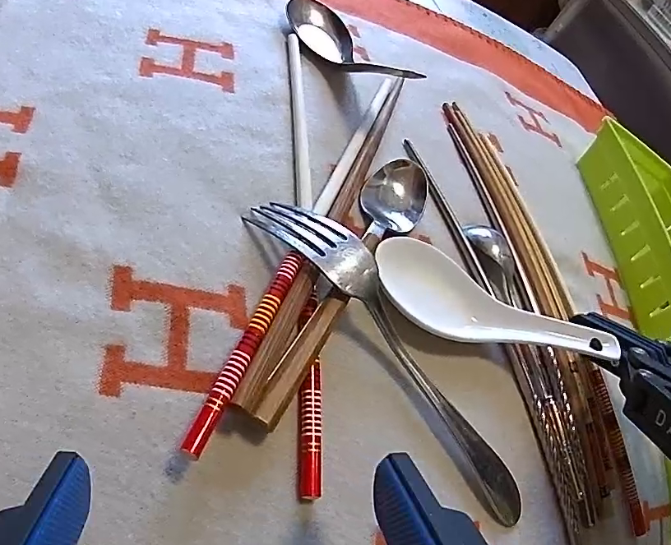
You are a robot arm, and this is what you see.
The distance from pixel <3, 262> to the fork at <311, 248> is 4 inches.
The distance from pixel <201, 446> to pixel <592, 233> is 12 inches.
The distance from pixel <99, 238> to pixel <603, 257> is 12 inches.
